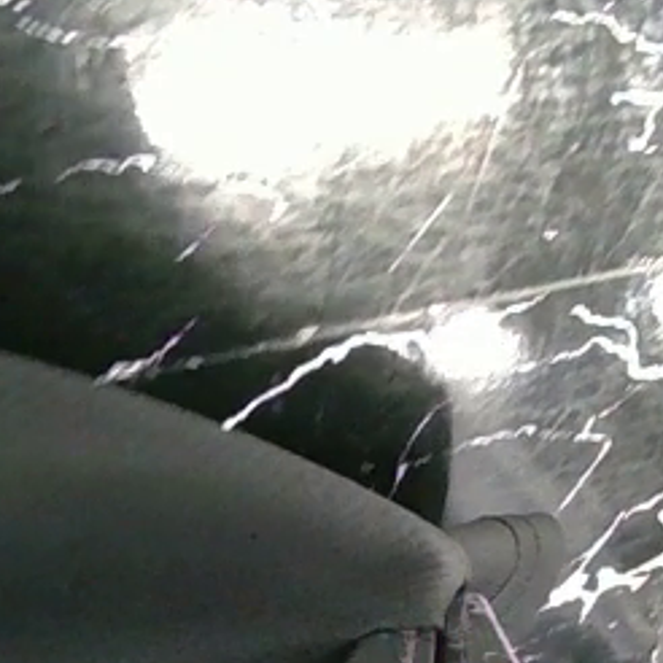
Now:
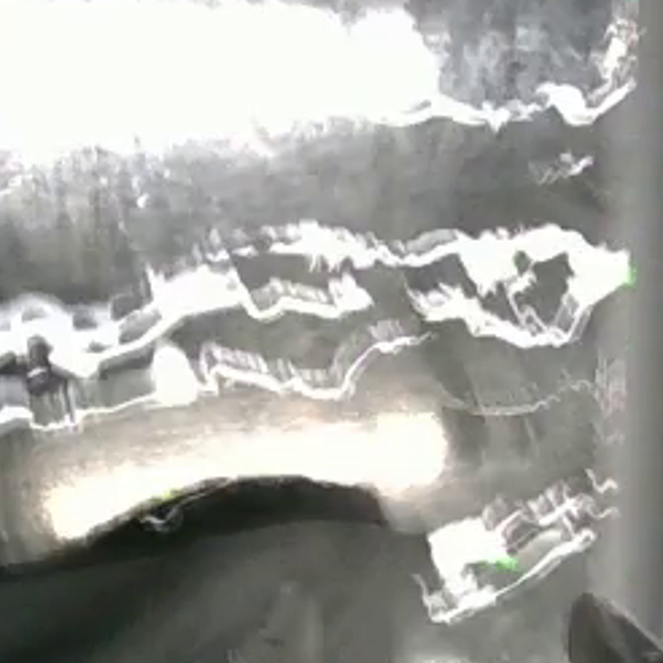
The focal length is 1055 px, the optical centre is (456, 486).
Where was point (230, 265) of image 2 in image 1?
out of view
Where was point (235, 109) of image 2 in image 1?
out of view
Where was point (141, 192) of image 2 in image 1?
out of view
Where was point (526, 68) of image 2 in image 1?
out of view
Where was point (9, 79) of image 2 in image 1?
out of view
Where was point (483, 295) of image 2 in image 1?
out of view
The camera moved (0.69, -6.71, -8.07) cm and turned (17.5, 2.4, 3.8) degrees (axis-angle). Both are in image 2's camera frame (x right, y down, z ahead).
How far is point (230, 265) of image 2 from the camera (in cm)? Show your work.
Same point in image 1: out of view, so can't triangulate
Depth ≈ 19.0 cm
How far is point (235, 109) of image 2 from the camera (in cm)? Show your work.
Same point in image 1: out of view, so can't triangulate
Depth ≈ 18.2 cm
